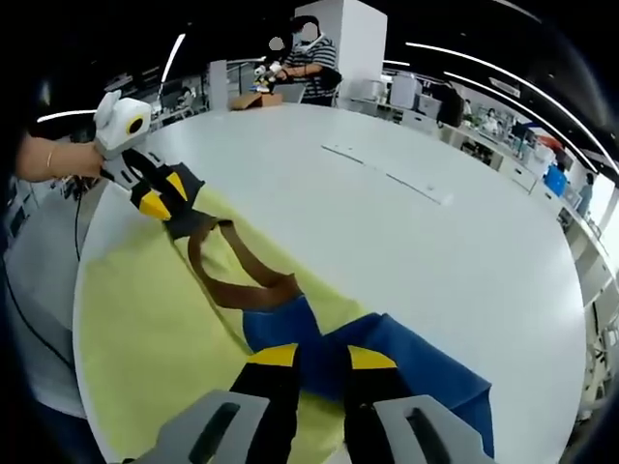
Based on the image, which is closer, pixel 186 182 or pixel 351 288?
pixel 351 288

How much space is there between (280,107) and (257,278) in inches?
45.42

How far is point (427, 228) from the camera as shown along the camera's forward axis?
0.242 meters

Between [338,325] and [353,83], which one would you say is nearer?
[338,325]

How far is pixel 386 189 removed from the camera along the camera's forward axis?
302mm

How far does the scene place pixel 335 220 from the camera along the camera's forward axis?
0.241 m

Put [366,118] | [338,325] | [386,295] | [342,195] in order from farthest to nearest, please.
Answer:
1. [366,118]
2. [342,195]
3. [386,295]
4. [338,325]

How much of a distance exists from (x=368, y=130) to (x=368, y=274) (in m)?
0.581

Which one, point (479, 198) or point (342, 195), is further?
point (479, 198)

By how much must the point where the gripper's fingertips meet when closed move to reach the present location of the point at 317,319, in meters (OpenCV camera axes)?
(-0.011, -0.005, 0.015)

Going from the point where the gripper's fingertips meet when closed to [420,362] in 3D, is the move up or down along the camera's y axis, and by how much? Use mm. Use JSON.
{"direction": "down", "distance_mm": 21}

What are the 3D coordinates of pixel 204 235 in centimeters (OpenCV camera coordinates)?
(-12.0, -1.5, 19.4)

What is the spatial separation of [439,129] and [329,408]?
7.817 ft

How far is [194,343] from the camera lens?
123mm

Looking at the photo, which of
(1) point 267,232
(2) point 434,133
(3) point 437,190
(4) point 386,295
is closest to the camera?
(4) point 386,295

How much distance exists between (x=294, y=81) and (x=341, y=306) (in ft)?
5.356

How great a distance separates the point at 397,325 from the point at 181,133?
40.76 inches

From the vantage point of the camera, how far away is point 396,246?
0.216m

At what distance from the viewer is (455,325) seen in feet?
0.489

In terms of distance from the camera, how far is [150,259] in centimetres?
17.7

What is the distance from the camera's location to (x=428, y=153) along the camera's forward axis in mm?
489

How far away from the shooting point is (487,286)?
0.178 meters

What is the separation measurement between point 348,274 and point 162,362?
18.2 cm

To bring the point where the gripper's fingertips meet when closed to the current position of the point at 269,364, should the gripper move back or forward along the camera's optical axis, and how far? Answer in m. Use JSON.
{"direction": "back", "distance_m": 0.045}

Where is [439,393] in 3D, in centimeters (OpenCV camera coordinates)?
(8.3, 9.8, 9.5)

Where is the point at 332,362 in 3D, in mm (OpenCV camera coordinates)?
(9, 69, 112)

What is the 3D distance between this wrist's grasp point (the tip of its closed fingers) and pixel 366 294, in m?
0.057
